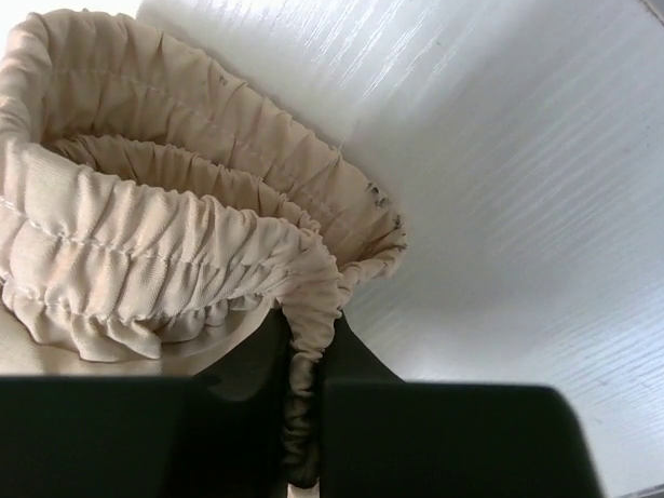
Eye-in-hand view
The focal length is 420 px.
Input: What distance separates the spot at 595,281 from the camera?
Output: Depth: 5.1 inches.
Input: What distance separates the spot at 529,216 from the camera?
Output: Depth: 4.7 inches.
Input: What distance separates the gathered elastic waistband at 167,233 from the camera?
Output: Depth: 3.4 inches.
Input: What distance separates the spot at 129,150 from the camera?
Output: Depth: 4.4 inches.
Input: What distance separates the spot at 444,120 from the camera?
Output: Depth: 4.2 inches.
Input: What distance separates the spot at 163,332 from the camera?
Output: Depth: 4.0 inches.
